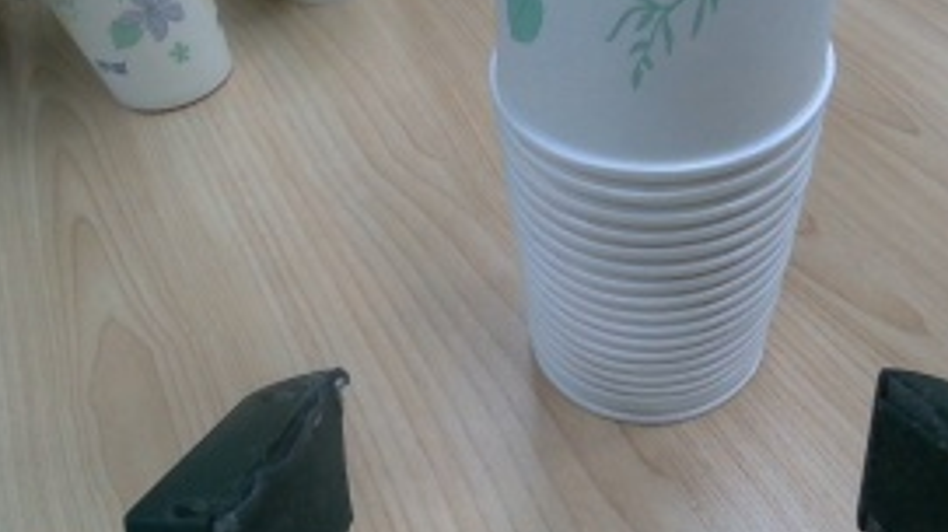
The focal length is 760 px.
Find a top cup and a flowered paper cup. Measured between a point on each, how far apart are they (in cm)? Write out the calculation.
Top cup: at (662, 54), depth ≈ 12.6 cm
Flowered paper cup: at (131, 1), depth ≈ 28.6 cm
Gap in the image plane ≈ 19.7 cm
Depth gap = 28.6 - 12.6 = 16.0 cm
Distance = √(gap in the image plane² + depth gap²) = √(19.7² + 16.0²) = 25.4 cm
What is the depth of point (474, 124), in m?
0.303
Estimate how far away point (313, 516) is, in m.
0.086
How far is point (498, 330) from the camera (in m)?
0.245
